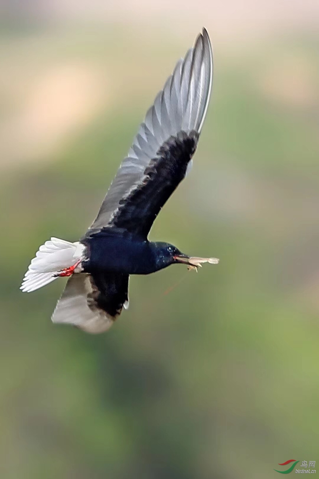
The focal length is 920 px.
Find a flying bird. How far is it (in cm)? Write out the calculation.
Pixel: (133, 205)
Edges: (68, 323), (209, 40)
Size in pixels = √((209 - 68)² + (323 - 40)²) = 316 px
Actual size ≈ 33.0 cm
Depth = focal length · actual size / size in pixels = 920 · 33.0 / 316 = 96.1 cm
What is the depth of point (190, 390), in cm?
129.0
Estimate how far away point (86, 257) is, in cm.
95.2
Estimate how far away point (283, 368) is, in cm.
130.2
